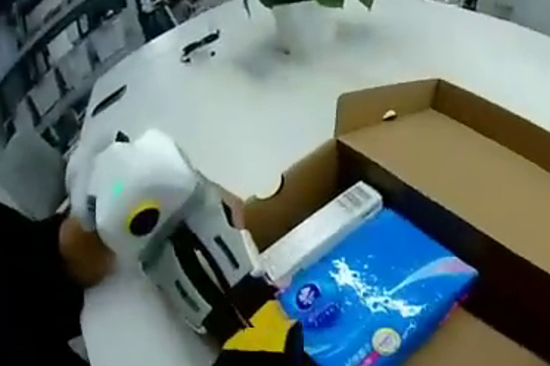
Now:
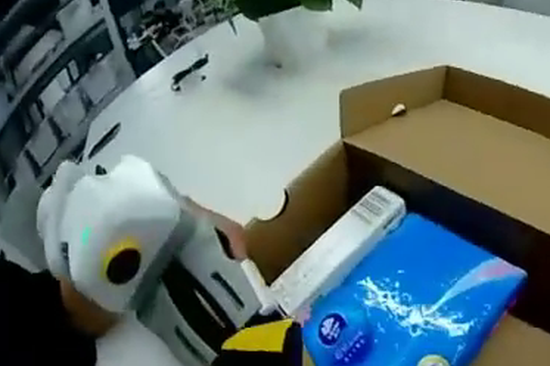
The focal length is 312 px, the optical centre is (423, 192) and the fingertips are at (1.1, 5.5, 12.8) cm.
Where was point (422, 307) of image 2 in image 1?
[384, 288]
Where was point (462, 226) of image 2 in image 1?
[428, 225]
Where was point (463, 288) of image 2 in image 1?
[421, 277]
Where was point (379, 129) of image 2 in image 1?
[370, 130]
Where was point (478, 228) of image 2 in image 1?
[441, 228]
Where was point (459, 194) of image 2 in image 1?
[428, 198]
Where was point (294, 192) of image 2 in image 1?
[289, 177]
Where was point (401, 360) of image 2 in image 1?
[361, 329]
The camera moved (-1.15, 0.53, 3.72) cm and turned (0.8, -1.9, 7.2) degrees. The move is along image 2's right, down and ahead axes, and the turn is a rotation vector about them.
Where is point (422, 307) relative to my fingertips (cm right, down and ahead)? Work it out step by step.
In image 1: (384, 288)
Lens distortion: too large to triangulate
Depth ≈ 18.2 cm
Right of the camera ≈ -0.1 cm
Down from the camera ≈ 7.0 cm
Offset = (right, down, depth) − fingertips = (-0.1, 7.0, 18.2) − (1.1, 5.5, 12.8) = (-1.2, 1.5, 5.4) cm
Is that point where the fingertips would close? no
